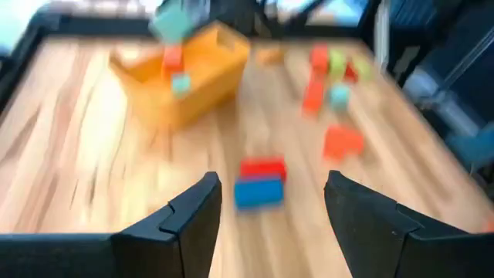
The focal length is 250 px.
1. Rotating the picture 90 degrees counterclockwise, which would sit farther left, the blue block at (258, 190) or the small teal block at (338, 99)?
the small teal block
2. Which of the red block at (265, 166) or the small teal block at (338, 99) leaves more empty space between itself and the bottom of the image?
the small teal block
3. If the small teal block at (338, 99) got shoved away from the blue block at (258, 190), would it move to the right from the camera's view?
yes
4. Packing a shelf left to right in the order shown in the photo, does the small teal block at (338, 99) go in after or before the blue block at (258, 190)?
after
